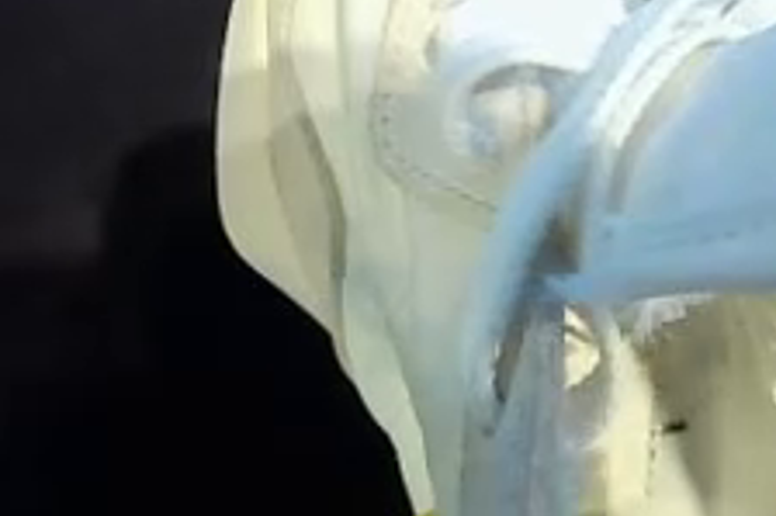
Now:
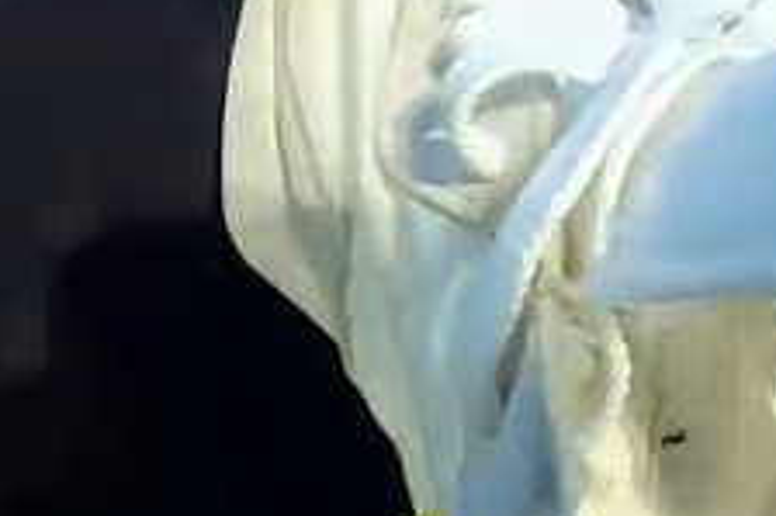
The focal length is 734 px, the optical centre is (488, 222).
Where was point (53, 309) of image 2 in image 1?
[111, 192]
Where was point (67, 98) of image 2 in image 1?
out of view
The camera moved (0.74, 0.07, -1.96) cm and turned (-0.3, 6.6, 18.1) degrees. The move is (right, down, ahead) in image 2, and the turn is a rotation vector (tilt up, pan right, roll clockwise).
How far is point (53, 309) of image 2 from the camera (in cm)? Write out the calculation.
Same point in image 1: (111, 192)
Lens distortion: too large to triangulate
Estimated depth: about 19.8 cm
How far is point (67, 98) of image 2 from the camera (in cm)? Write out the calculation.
Same point in image 1: out of view, so can't triangulate
Estimated depth: about 21.2 cm
